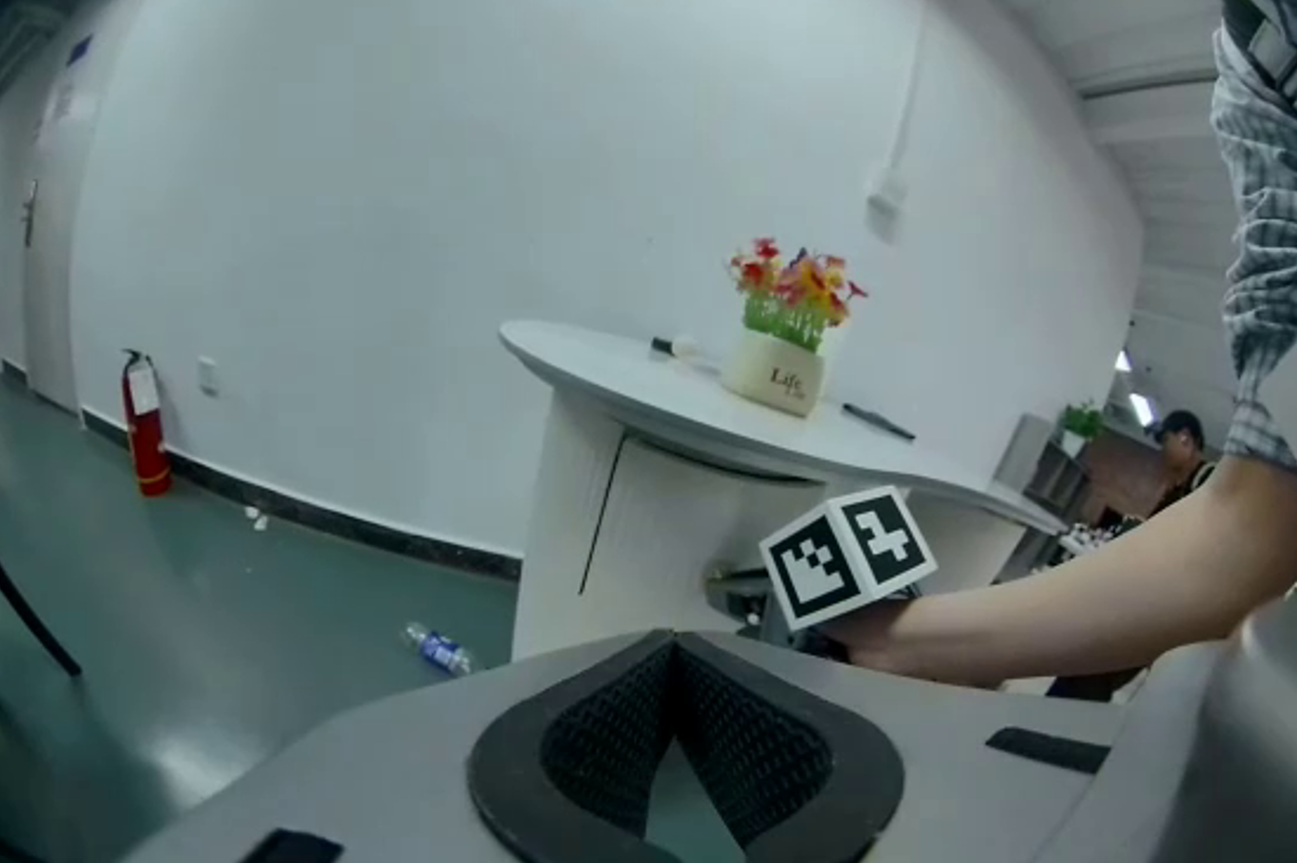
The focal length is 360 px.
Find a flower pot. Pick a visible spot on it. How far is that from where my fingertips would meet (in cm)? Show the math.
Where the fingertips would meet: at (686, 622), depth ≈ 11.0 cm
Flower pot: at (779, 373), depth ≈ 38.7 cm
Forward = object depth − fingertip depth = 38.7 − 11.0 = 27.7 cm
Right of the fingertips ≈ 12.5 cm
Down from the fingertips ≈ -15.0 cm
Total distance = √(forward² + right² + down²) = √(27.7² + 12.5² + (-15.0)²) = 33.9 cm
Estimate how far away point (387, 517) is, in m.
0.853
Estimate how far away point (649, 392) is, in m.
0.265
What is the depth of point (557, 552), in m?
0.435
